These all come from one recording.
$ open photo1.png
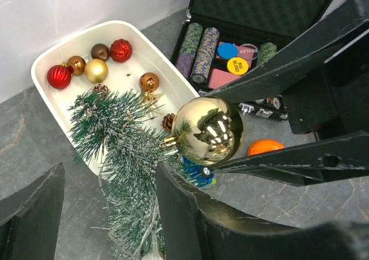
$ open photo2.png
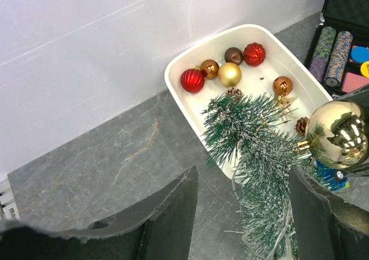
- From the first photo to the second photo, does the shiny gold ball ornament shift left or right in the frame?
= right
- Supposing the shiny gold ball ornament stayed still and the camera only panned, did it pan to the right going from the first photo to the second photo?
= no
